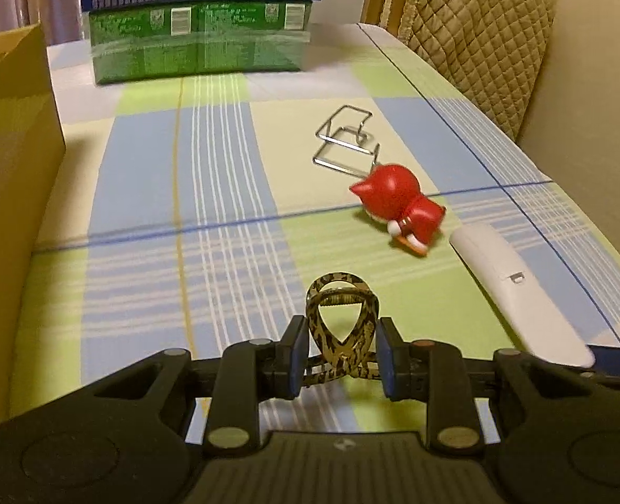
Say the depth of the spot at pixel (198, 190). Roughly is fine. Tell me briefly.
Somewhere near 0.30 m.

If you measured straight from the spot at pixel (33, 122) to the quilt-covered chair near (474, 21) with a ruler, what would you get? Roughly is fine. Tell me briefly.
Looks like 0.74 m.

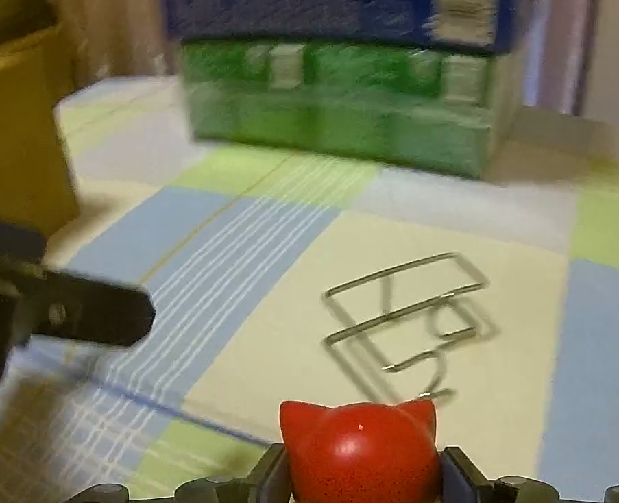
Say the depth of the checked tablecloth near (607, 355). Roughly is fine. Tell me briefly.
Somewhere near 0.21 m.

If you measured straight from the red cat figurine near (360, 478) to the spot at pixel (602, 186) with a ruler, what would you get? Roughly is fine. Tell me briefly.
Looks like 0.34 m.

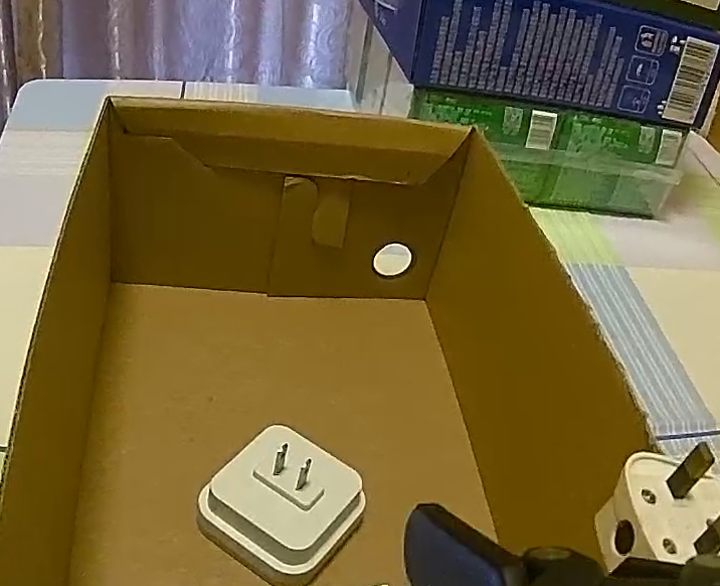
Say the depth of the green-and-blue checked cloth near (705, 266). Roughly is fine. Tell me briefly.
Somewhere near 0.63 m.

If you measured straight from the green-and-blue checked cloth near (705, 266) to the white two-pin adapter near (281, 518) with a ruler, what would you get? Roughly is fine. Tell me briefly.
Looks like 0.49 m.

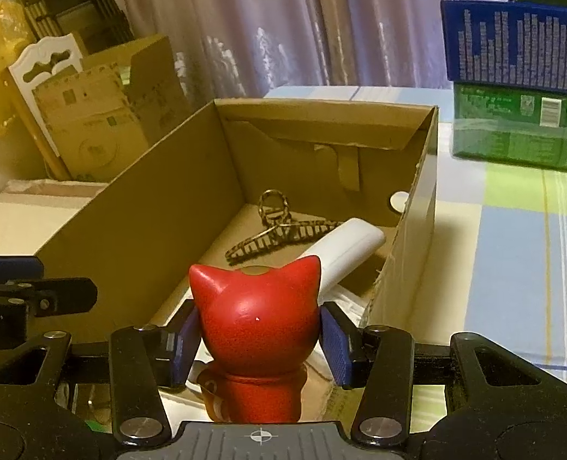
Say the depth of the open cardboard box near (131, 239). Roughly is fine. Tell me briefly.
Somewhere near 0.32 m.

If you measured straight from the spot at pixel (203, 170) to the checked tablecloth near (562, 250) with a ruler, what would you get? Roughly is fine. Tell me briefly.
Looks like 0.35 m.

